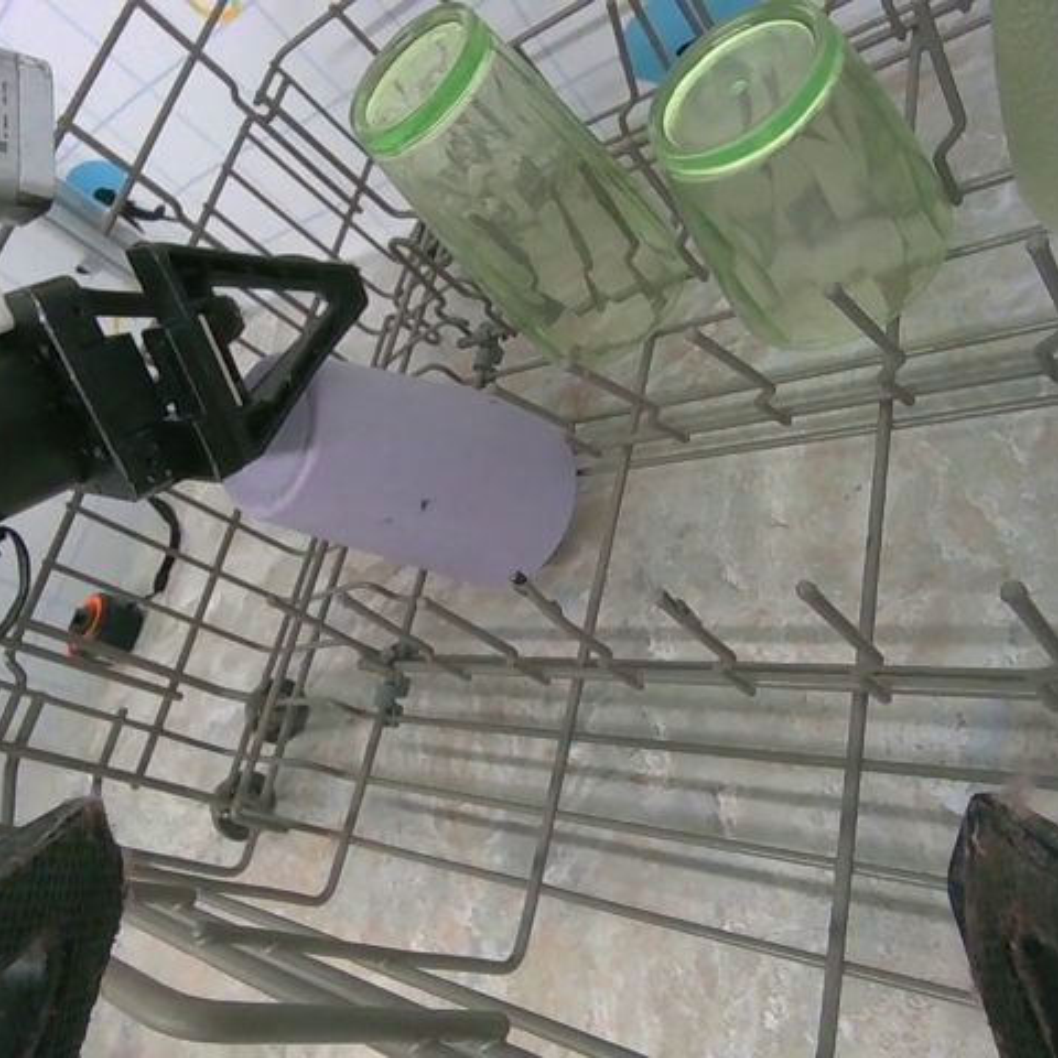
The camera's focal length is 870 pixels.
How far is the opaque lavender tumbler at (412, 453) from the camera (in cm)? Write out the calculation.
Real span ≈ 6.9 cm
Edge pixels: (381, 554), (435, 382)
Span in pixels = sqrt((435 - 381)^2 + (554 - 382)^2) = 180 px
Distance from the camera = focal length * real span / span in pixels = 870 * 6.9 / 180 = 33.4 cm
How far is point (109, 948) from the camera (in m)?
0.09
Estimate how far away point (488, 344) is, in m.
0.47
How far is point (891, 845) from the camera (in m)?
0.27
